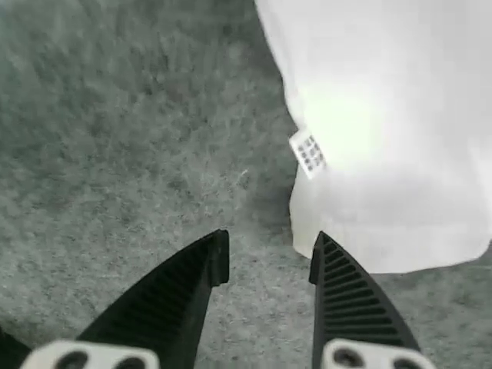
What is the maximum extent of the small white care label at [306, 150]? [meters] Just the number.
Answer: 0.018
